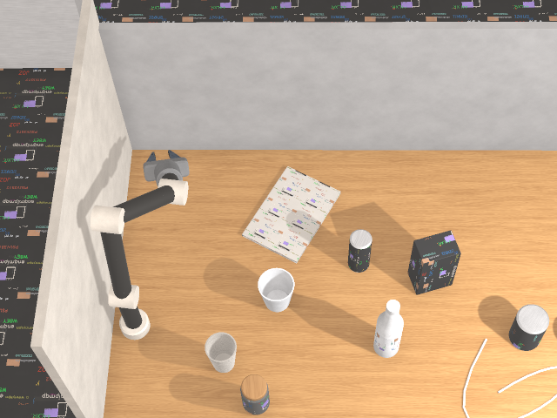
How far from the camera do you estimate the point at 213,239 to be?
8.309 feet

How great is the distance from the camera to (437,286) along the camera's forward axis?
7.971 ft

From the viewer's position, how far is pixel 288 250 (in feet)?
8.203

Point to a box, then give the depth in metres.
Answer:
[433,262], 2.303 metres

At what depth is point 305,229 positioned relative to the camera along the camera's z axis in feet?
8.293

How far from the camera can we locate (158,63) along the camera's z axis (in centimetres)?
234.5

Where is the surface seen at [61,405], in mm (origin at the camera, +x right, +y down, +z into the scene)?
(-676, 611, 3135)

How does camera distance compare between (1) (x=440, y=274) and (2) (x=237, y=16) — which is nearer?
(1) (x=440, y=274)

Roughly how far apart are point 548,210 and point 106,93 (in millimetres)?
1135

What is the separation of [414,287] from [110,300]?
730mm

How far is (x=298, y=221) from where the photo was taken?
2.539 metres

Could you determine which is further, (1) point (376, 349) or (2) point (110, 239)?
(1) point (376, 349)

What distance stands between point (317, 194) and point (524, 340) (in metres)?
0.633

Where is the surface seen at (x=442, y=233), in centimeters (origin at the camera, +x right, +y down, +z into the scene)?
(37.9, 5.7, 232.8)

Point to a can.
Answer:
(359, 250)

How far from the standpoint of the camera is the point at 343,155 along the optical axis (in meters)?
2.644

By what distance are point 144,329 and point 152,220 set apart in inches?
12.34

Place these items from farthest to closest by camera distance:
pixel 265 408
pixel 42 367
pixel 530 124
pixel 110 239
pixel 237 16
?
pixel 237 16 > pixel 42 367 > pixel 530 124 > pixel 265 408 > pixel 110 239

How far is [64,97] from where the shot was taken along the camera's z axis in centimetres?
371.8
